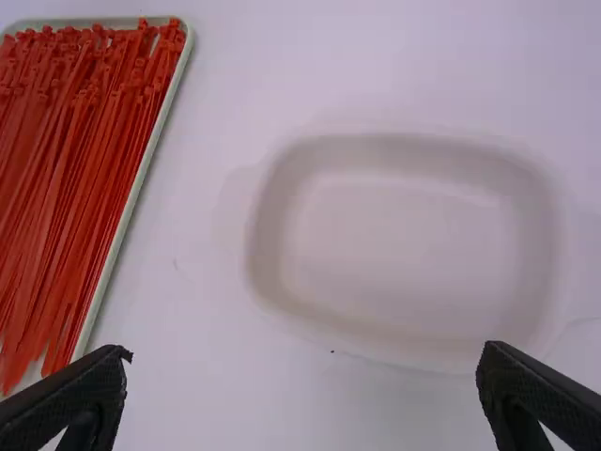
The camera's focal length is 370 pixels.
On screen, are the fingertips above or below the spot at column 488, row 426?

above

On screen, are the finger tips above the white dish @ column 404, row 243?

no

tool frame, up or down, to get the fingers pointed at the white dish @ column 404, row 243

down

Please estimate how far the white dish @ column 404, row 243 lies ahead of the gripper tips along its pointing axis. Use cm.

~15.7 cm

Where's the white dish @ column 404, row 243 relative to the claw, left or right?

right

